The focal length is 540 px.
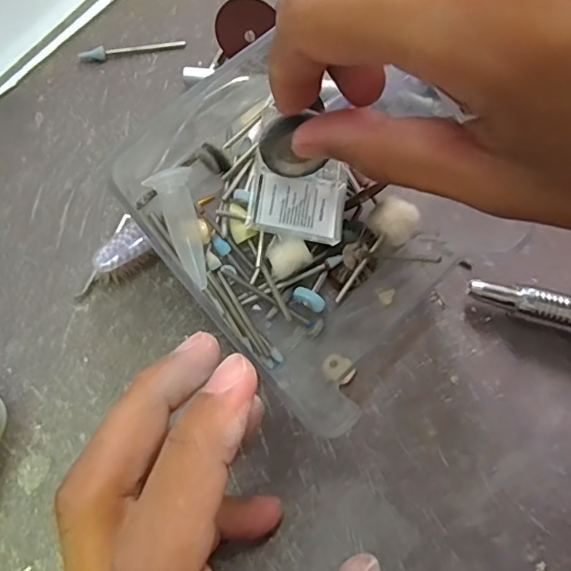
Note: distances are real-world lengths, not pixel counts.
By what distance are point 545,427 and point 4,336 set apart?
204mm

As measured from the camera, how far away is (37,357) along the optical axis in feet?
0.652

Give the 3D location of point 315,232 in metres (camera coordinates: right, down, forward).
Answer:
(0.010, -0.020, 0.191)

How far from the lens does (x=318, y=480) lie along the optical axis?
20.0 centimetres

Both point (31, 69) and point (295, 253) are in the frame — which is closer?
point (295, 253)

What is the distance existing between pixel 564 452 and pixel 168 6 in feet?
0.824

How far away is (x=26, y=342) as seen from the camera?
19.9cm

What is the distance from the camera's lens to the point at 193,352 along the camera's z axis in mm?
147

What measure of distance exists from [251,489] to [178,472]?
0.092 m

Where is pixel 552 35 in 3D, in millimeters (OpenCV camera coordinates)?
(44, -42, 89)

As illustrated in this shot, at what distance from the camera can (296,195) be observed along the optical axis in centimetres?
19.0

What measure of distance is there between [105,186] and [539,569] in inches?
8.29

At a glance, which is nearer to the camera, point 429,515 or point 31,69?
point 429,515

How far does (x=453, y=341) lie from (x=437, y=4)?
14.8 centimetres

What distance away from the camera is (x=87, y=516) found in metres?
0.123

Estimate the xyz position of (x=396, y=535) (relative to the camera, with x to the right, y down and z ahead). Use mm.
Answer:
(37, 84, 198)

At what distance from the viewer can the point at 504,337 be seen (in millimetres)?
220

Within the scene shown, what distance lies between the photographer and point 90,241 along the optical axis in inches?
8.33

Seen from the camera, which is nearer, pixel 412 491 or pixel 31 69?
pixel 412 491

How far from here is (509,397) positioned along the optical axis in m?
0.214
